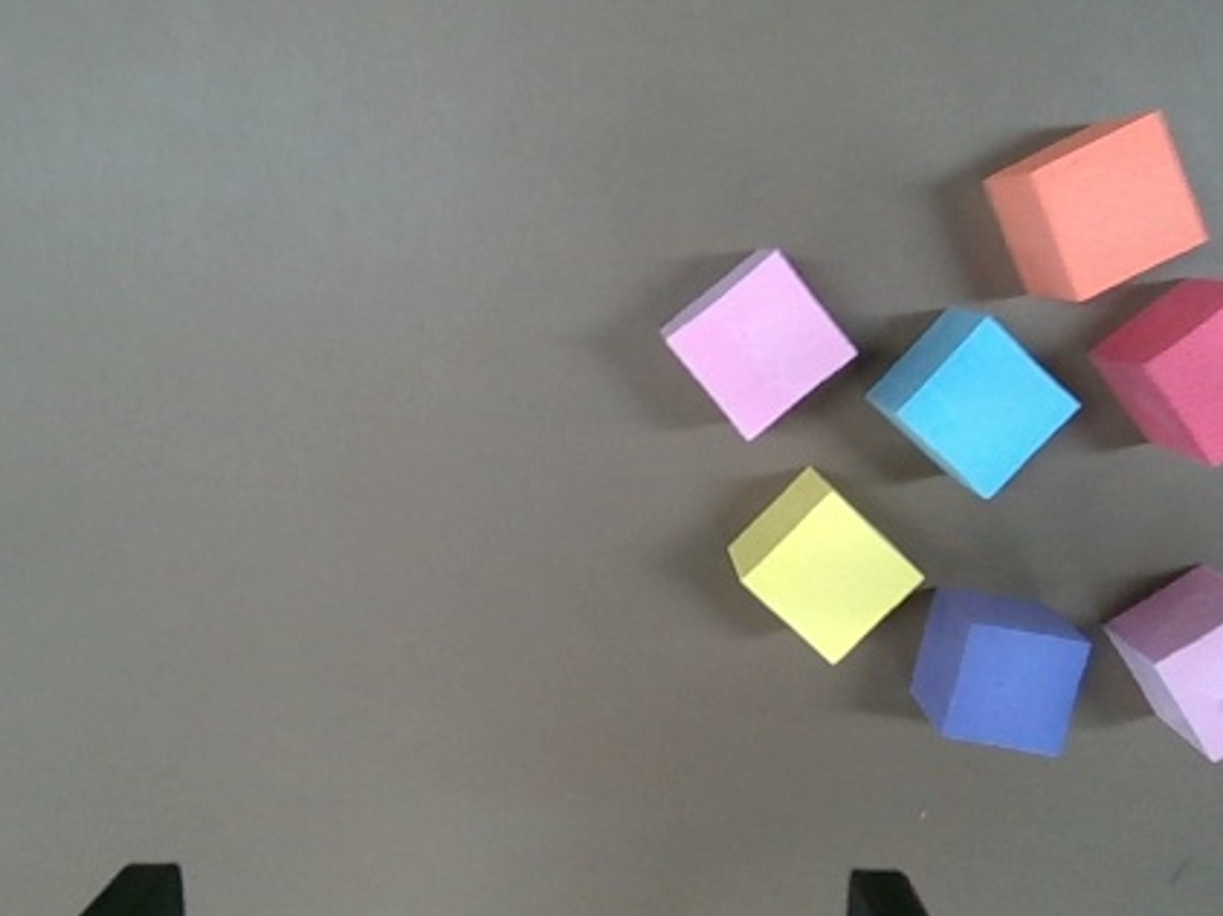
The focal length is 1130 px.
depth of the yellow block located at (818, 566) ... 20.7 inches.
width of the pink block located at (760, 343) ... 2.4 inches.
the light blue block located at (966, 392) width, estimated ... 2.9 inches.
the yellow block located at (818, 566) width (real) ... 3.1 inches.
